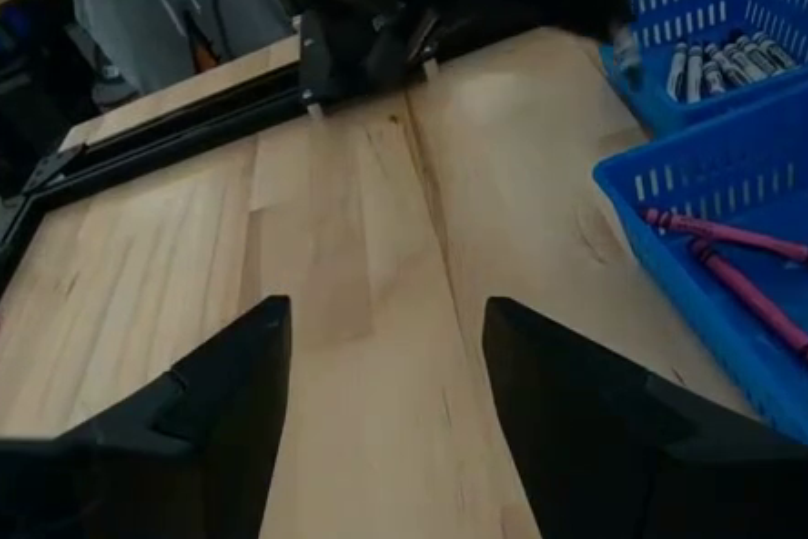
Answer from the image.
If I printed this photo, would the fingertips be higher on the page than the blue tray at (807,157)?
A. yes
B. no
B
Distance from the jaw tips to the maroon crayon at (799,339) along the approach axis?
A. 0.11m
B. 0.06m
A
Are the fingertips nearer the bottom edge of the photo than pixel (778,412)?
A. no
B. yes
A
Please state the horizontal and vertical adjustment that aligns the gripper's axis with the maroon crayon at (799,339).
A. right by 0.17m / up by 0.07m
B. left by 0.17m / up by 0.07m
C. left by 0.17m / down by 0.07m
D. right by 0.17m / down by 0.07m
D
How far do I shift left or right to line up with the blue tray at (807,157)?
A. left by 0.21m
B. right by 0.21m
B
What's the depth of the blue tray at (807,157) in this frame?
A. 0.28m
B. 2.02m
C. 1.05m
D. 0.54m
A
